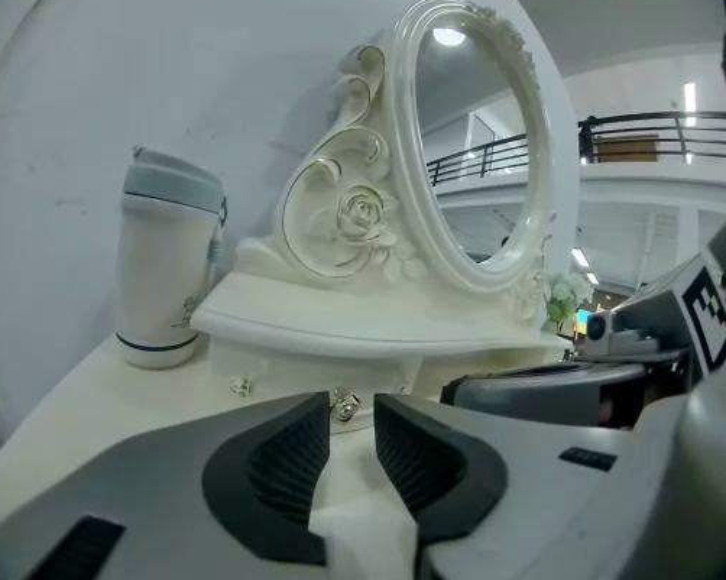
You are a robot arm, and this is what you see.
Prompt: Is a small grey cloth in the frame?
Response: No.

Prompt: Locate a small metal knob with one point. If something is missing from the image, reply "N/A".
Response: x=344, y=408

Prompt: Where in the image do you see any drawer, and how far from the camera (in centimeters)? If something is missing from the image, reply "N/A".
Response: x=300, y=373, 12.9 cm

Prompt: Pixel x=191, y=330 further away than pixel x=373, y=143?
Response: No.

